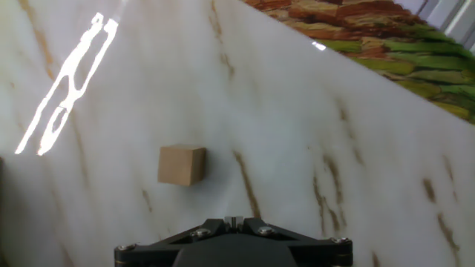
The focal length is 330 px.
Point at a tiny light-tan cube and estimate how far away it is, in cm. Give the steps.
Location: (182, 156)
Edge pixels: (158, 162), (204, 167)
Size in the image = sqrt((204 - 158)^2 + (167 - 162)^2) = 46 px
Actual size ≈ 4.0 cm
Distance from the camera = focal length * actual size / size in the image = 330 * 4.0 / 46 = 28.7 cm
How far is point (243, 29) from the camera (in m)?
0.30
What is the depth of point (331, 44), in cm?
28.1
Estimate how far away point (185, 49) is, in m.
0.31
